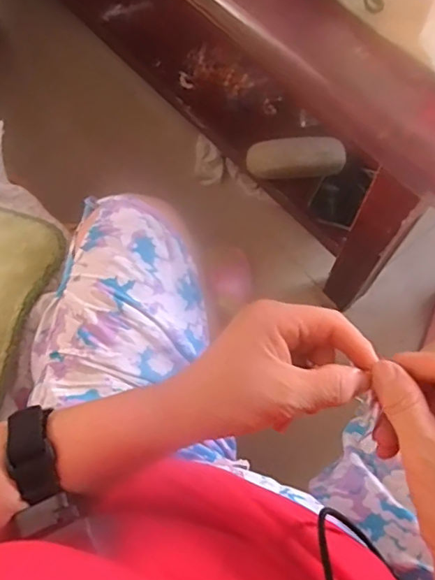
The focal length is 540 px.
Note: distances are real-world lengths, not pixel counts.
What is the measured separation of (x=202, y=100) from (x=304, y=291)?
1.255 feet

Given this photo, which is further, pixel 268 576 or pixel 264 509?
pixel 264 509

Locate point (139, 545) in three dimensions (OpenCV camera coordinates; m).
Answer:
(-0.044, 0.143, 0.299)

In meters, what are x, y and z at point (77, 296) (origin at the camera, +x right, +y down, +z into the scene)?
(-0.129, 0.007, 0.503)

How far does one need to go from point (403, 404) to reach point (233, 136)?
759mm

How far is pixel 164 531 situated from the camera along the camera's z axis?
31.3 centimetres

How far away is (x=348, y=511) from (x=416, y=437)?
0.202 m

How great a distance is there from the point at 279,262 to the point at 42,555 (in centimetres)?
77.4

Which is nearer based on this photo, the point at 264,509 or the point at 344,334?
the point at 344,334

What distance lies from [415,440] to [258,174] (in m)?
0.651

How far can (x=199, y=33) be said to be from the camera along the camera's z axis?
965 mm

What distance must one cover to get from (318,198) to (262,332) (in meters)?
0.617

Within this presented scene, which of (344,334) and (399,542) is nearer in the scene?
(344,334)

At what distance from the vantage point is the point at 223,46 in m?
0.947

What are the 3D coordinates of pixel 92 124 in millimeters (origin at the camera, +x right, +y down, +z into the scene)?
(-251, -330, 1106)

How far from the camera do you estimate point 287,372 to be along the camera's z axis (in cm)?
30.4

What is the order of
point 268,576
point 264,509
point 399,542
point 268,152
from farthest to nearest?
point 268,152 → point 399,542 → point 264,509 → point 268,576

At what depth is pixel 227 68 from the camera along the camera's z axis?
0.947 m

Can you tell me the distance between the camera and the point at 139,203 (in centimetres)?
53.6

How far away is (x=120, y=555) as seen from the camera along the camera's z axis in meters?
0.290

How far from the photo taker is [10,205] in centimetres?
61.4

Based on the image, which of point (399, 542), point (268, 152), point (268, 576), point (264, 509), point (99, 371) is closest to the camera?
point (268, 576)

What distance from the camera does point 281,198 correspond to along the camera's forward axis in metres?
0.904
